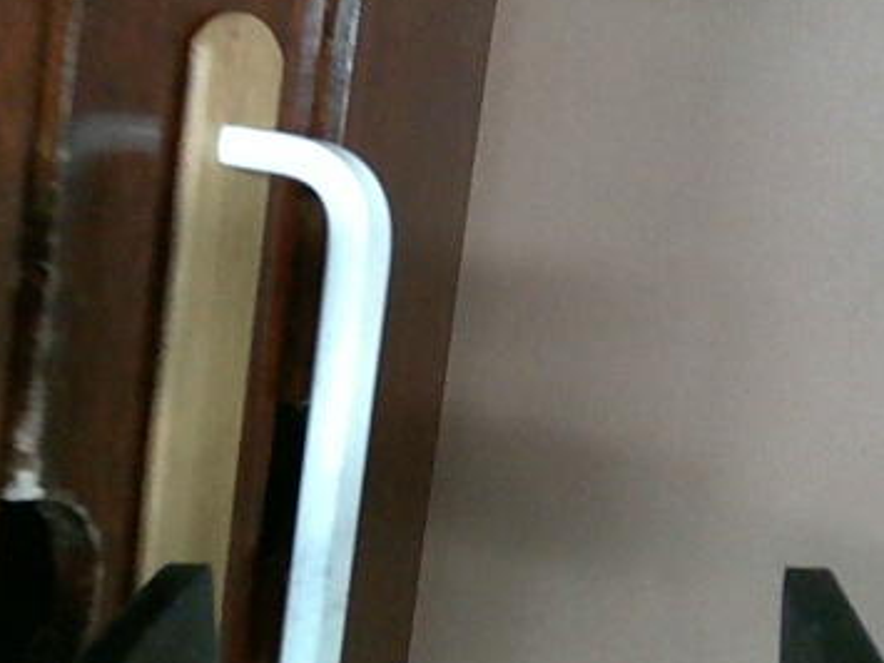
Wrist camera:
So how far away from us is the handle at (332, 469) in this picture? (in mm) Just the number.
176

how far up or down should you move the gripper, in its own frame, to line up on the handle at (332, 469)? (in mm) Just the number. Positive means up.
22

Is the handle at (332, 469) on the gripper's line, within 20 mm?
No.

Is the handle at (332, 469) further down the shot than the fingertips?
No.

